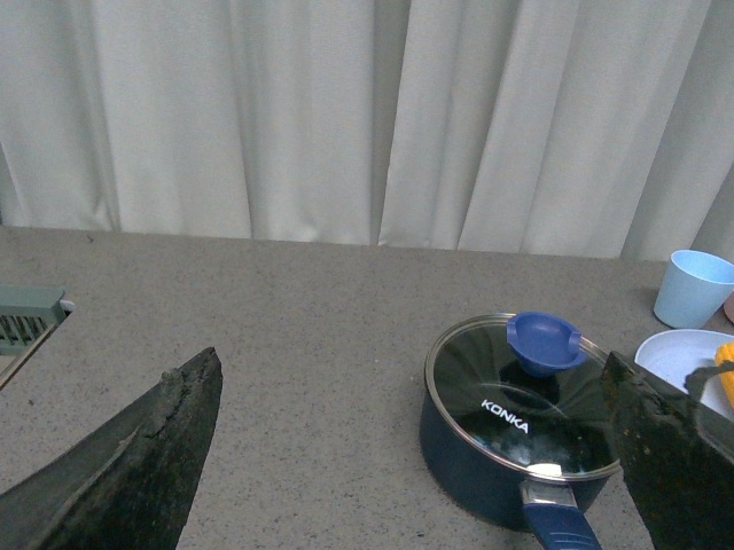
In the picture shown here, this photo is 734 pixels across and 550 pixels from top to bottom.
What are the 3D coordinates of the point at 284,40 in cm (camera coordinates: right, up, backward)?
(-10.0, 29.8, -56.0)

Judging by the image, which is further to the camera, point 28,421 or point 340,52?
point 340,52

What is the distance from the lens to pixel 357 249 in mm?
707

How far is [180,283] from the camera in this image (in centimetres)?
60.2

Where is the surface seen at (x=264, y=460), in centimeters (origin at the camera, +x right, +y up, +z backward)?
(-8.7, -15.2, -39.1)

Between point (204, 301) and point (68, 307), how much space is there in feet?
0.545

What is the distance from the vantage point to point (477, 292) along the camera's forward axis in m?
0.629

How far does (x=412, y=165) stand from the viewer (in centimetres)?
62.8

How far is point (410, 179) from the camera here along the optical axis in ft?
2.105

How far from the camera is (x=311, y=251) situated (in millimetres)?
692

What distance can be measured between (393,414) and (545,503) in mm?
173

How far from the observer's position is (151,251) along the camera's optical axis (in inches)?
26.12

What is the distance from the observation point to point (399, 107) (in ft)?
1.894

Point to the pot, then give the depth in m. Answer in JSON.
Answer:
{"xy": [482, 453], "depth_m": 0.313}

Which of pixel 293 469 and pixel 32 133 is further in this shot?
pixel 32 133

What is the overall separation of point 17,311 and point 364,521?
0.491 m

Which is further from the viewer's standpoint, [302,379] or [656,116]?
[656,116]

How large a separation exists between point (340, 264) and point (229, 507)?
1.234 ft
